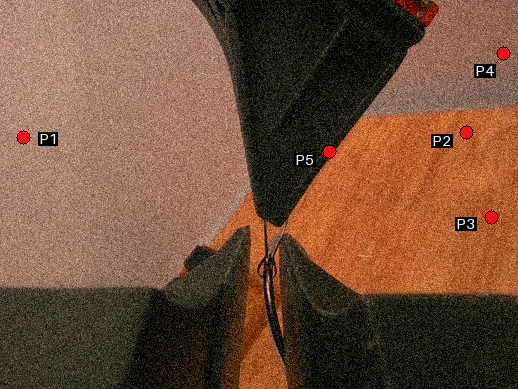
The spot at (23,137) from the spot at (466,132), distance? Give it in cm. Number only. 83.1
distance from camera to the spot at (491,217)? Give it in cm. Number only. 47.4
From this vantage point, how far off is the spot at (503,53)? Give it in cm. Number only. 57.3
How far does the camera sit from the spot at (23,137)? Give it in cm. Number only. 57.1
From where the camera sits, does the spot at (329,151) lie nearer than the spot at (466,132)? yes
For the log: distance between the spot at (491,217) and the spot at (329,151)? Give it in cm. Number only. 47.7
